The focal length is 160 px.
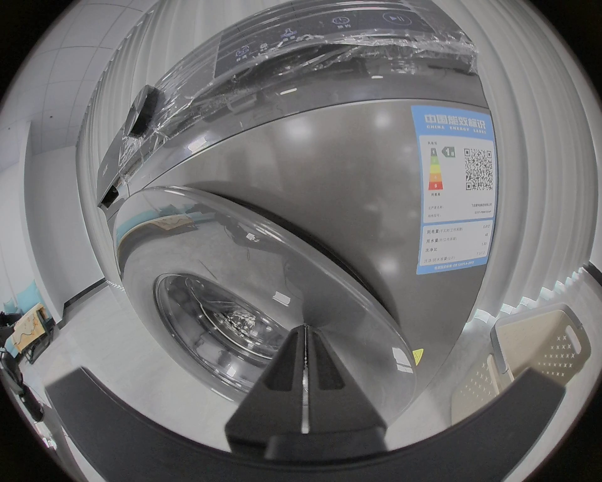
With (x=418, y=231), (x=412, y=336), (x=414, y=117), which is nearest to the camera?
(x=414, y=117)

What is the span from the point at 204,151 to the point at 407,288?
7.30 inches

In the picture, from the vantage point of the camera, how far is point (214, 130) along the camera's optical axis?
9.5cm

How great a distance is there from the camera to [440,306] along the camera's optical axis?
0.10 m

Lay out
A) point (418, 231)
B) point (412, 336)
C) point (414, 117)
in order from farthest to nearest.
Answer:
point (412, 336), point (418, 231), point (414, 117)

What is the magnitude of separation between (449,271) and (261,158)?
0.15 metres

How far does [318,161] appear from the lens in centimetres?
9.1

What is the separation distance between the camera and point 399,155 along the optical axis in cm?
7.8

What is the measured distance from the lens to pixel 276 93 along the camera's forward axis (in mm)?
79

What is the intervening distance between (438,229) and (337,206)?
6.9cm

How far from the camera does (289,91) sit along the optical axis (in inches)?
3.04

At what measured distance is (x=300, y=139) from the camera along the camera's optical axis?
0.09 m

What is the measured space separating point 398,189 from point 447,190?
3.3 cm

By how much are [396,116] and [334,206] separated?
66mm

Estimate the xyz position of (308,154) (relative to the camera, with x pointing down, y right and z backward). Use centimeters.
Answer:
(-5.1, 0.4, -9.1)

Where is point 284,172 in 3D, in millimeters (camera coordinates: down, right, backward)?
(-43, -11, -98)

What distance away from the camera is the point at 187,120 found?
94 millimetres

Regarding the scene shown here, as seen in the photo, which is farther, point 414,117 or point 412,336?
point 412,336

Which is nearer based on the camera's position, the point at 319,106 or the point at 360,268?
the point at 319,106

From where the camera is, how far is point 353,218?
0.10m

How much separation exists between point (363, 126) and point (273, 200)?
0.07m

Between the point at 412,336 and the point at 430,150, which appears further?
the point at 412,336

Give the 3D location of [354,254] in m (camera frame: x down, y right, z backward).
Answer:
(0.010, 0.036, -0.108)
